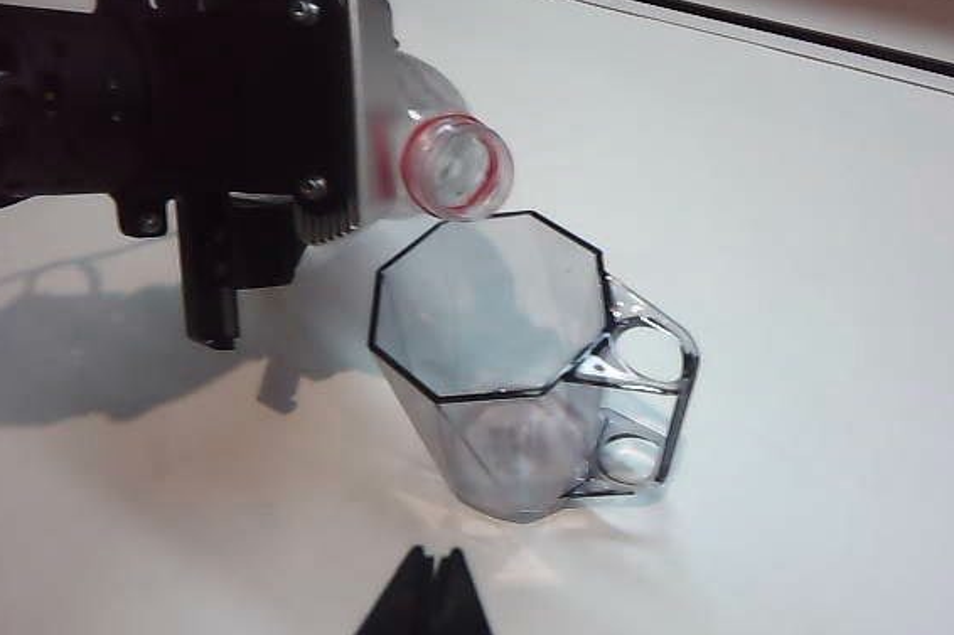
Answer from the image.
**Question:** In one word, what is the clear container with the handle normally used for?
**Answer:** Drinking

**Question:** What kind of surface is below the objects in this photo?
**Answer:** They are above a plain, smooth white surface.

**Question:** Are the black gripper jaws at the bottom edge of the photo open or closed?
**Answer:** Nearly closed

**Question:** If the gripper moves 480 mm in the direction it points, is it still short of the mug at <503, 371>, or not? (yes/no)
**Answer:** no

